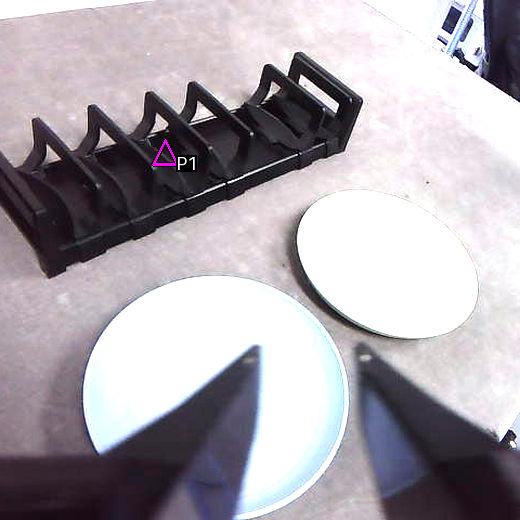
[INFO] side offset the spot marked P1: 15.3 cm to the left.
